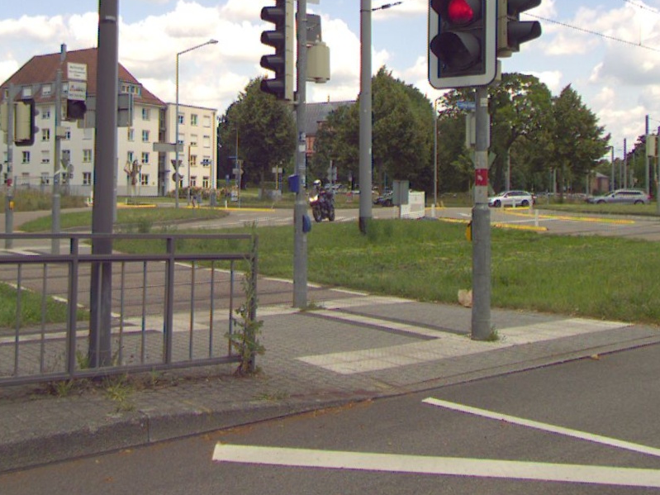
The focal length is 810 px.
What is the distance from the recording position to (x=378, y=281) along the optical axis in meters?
11.3

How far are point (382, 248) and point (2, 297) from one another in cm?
853

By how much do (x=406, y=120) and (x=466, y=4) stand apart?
221 feet

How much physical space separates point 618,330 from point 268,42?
4544 millimetres

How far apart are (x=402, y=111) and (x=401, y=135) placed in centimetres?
208

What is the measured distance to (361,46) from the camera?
2108cm

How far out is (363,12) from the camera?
2098 cm

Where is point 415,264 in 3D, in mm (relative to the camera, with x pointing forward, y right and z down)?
(13921, 1355, 236)

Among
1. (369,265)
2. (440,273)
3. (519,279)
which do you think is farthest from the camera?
(369,265)

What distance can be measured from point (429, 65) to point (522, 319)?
2.63 meters

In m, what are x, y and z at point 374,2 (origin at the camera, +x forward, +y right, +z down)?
(20.79, 1.12, -6.02)

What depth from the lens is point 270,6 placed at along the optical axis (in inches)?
361

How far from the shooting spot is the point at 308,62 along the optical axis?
31.3 ft

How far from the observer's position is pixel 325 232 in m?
20.3

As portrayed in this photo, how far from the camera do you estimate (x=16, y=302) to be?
8215mm

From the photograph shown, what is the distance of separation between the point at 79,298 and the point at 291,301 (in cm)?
248

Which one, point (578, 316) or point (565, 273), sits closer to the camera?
point (578, 316)

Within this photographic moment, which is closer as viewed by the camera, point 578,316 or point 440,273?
point 578,316

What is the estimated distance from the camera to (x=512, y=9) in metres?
7.50

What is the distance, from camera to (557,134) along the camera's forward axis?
83768mm

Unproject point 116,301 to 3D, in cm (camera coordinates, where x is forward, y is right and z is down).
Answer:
(920, -246, 60)

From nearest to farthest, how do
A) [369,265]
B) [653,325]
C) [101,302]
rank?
[653,325]
[101,302]
[369,265]

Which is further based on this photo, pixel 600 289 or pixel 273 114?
pixel 273 114
